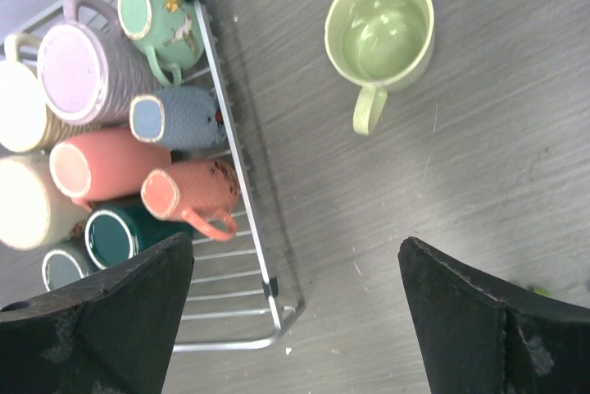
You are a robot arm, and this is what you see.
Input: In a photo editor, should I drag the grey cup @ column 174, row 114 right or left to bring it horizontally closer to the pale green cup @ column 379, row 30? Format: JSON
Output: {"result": "right"}
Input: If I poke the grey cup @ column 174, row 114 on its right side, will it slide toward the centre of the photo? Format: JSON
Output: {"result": "no"}
